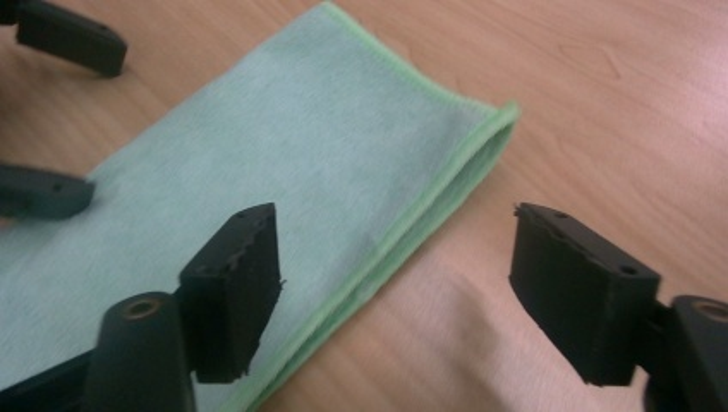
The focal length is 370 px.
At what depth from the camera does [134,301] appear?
0.065m

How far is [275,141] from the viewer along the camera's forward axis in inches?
6.18

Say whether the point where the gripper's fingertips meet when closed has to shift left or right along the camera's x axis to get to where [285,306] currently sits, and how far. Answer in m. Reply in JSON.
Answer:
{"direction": "left", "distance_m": 0.035}

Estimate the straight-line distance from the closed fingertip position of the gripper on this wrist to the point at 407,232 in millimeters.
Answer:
25

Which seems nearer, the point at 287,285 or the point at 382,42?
the point at 287,285

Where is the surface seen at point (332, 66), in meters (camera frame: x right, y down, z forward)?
(-0.015, -0.065, 0.175)

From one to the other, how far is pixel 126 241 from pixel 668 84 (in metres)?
0.241

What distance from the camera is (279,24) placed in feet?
0.662

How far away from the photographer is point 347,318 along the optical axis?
5.12 inches

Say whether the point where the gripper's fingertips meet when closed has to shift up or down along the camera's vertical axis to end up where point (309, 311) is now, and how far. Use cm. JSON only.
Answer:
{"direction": "down", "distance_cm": 2.9}

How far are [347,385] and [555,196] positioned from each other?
0.105 metres

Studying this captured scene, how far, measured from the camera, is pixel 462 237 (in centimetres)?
14.1

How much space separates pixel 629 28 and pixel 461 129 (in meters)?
0.119

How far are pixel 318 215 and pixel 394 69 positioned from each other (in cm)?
7.9

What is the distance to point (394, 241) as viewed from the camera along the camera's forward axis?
13.1cm

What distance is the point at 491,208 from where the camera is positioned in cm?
14.6

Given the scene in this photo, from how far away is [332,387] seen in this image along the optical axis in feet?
0.395

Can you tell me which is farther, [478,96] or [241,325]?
[478,96]

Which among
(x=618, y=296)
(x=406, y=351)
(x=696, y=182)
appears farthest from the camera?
(x=696, y=182)

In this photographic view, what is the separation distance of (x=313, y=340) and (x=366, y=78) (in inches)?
4.49

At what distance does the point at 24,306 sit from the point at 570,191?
0.676ft

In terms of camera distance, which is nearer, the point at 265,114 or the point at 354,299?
the point at 354,299

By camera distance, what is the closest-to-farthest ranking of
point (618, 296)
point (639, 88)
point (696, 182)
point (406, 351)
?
point (618, 296) → point (406, 351) → point (696, 182) → point (639, 88)

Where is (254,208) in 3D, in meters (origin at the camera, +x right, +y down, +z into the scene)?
(-0.027, 0.001, 0.092)

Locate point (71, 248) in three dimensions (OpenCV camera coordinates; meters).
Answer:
(-0.110, 0.016, 0.139)

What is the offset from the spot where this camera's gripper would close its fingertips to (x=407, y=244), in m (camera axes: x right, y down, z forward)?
(0.007, 0.008, 0.024)

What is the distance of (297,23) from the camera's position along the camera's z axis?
7.47 inches
